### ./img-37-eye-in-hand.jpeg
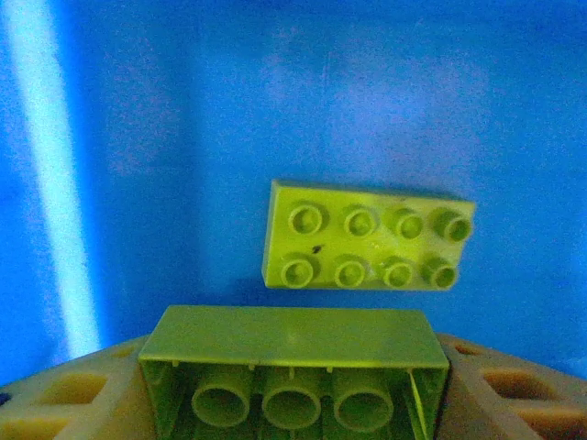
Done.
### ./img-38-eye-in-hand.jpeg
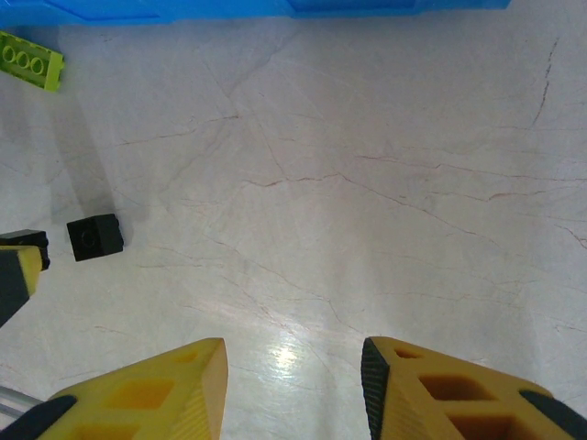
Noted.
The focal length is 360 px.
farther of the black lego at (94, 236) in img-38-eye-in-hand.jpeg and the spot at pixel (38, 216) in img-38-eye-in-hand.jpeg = spot at pixel (38, 216) in img-38-eye-in-hand.jpeg
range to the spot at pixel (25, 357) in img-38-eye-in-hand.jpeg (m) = 0.348
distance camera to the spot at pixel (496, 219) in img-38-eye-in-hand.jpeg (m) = 0.210
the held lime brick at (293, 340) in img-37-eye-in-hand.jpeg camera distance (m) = 0.078
